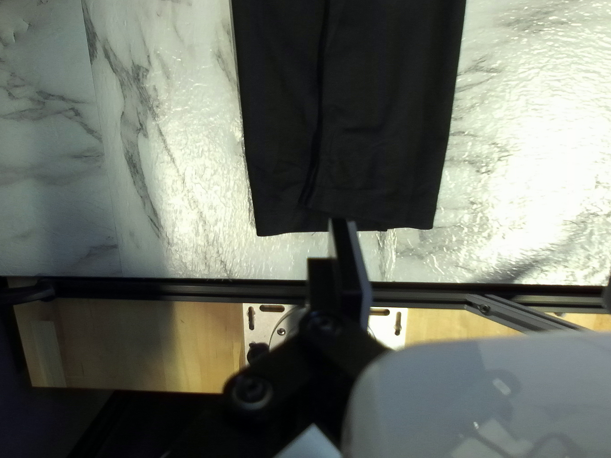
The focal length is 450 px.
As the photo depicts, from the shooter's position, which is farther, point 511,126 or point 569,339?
point 511,126

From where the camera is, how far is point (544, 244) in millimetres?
490

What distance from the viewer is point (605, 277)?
0.498 m

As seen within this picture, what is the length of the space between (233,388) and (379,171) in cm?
39.2

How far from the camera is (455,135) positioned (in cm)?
46.1

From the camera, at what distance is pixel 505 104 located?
17.71 inches

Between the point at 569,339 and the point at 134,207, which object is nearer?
the point at 569,339

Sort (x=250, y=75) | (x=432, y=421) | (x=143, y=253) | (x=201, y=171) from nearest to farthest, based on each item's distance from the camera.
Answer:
(x=432, y=421) → (x=250, y=75) → (x=201, y=171) → (x=143, y=253)

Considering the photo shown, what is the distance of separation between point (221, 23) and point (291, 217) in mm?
197

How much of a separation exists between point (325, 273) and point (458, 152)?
0.373m

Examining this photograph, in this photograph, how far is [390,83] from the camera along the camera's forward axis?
444 millimetres

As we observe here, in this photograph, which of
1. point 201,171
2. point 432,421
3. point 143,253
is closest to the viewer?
point 432,421

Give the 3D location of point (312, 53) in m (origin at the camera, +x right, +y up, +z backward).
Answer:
(0.007, 0.163, -0.439)

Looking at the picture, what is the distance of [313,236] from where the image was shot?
50.1cm

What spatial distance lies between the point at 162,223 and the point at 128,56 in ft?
0.559

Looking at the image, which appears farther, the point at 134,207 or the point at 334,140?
the point at 134,207

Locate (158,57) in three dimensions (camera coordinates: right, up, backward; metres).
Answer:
(-0.143, 0.166, -0.452)

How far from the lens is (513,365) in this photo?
78 mm

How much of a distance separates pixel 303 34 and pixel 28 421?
24.66 inches

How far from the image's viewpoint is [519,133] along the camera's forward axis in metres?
0.457

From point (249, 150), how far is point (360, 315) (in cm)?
37.1

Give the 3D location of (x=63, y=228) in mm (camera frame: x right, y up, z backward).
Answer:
(-271, 0, -512)

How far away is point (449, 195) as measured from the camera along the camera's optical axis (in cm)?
47.9
